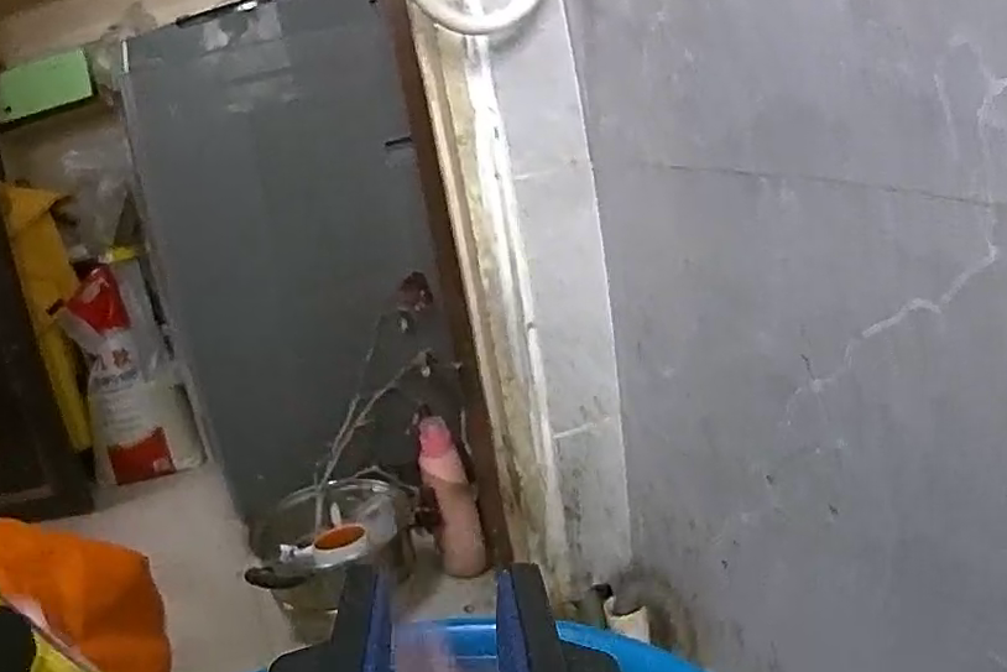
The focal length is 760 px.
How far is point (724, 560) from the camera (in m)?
0.744
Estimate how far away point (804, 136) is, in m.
0.474
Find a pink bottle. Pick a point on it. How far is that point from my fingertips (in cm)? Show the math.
Where the fingertips would meet: pixel (435, 599), depth ≈ 12.9 cm
Pink bottle: pixel (460, 538), depth ≈ 106.4 cm
Forward = object depth - fingertip depth = 106.4 - 12.9 = 93.5 cm
Right of the fingertips ≈ 4.3 cm
Down from the fingertips ≈ 17.5 cm
Total distance = sqrt(forward^2 + right^2 + down^2) = sqrt(93.5^2 + 4.3^2 + 17.5^2) = 95.2 cm
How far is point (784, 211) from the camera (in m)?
0.522
